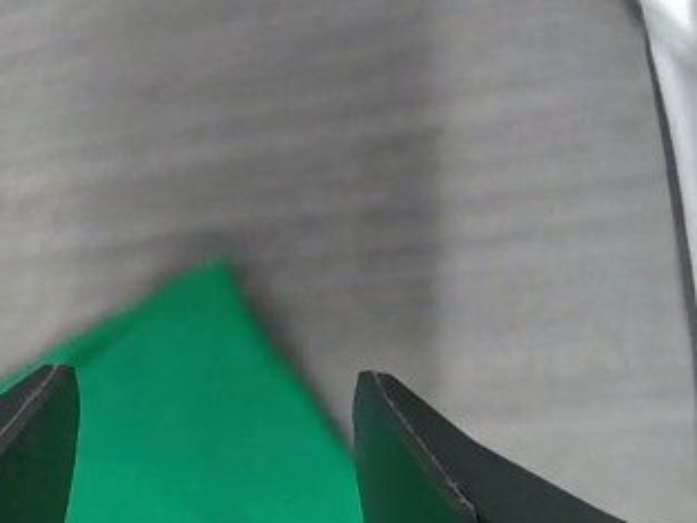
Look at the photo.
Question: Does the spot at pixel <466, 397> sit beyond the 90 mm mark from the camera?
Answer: yes

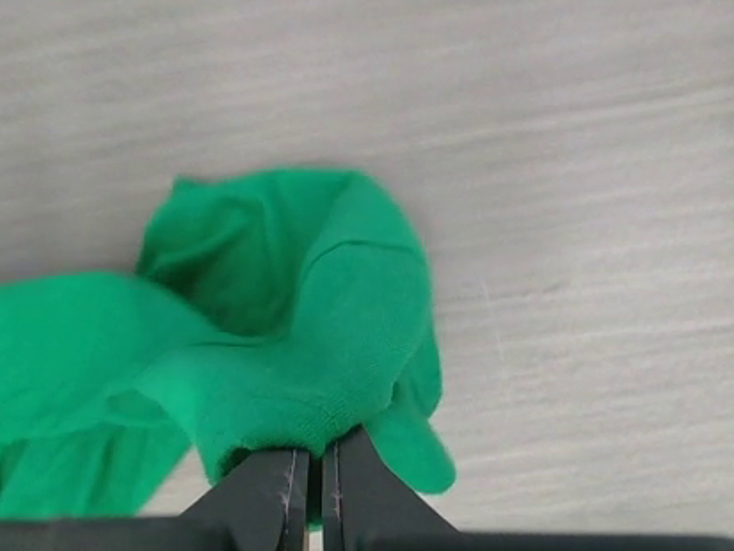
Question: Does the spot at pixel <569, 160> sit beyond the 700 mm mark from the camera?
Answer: no

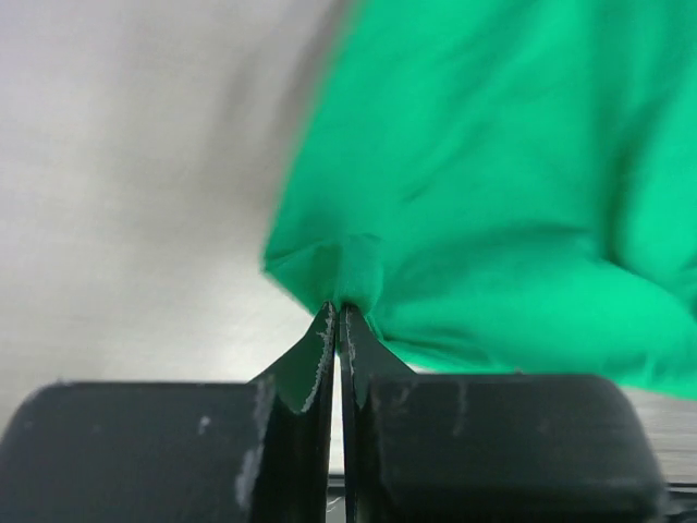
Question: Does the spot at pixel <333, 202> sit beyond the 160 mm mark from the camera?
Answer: yes

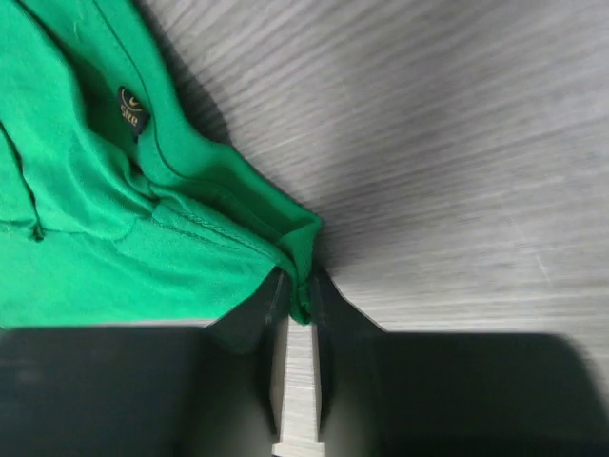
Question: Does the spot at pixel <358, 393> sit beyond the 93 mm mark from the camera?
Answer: no

